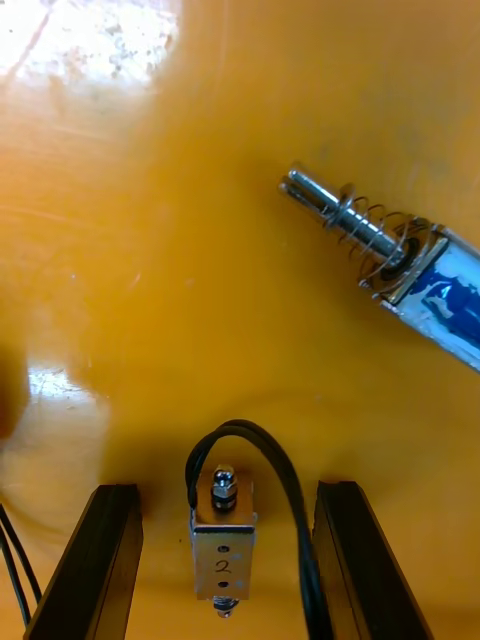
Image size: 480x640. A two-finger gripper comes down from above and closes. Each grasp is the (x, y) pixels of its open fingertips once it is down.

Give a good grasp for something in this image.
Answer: [[136, 508], [310, 505]]

